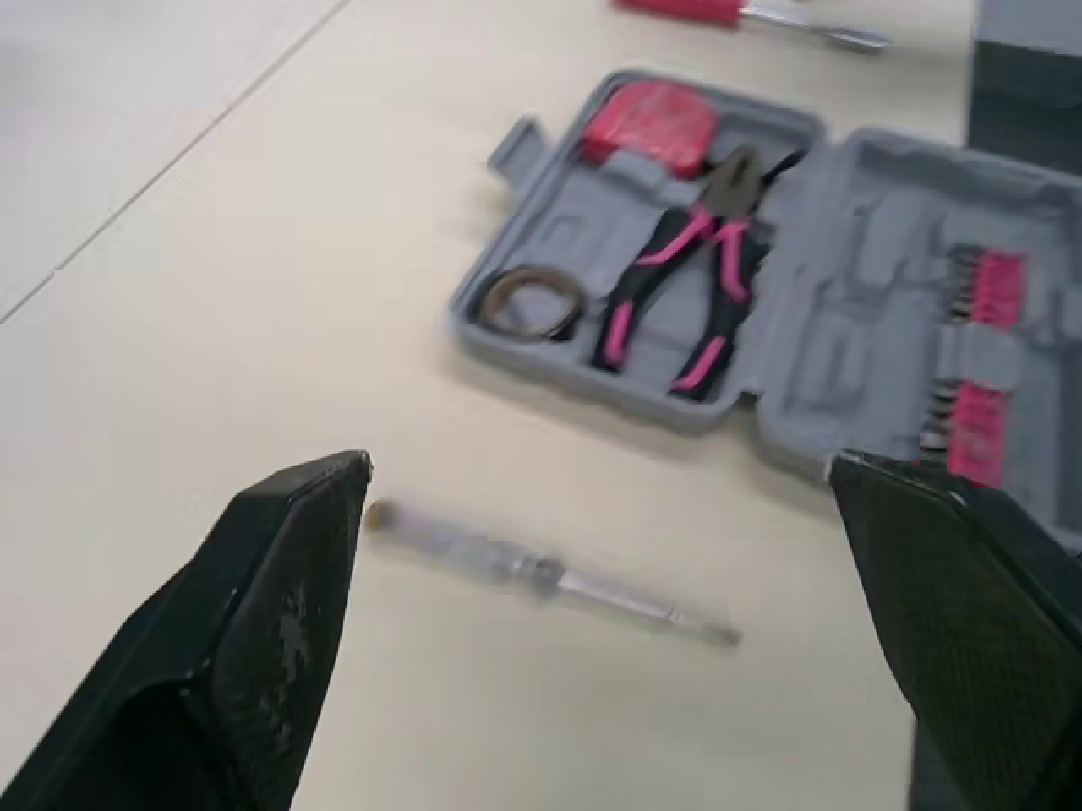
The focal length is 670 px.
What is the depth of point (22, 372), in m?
0.283
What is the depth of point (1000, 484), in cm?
24.1
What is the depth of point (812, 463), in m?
0.233
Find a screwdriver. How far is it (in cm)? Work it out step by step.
Pixel: (551, 575)
Endpoints: (546, 598), (560, 558)
Size in pixels = sqrt((560 - 546)^2 + (598 - 558)^2) = 42 px
Real size: about 1.4 cm
Depth = focal length * real size / size in pixels = 670 * 1.4 / 42 = 22.3 cm
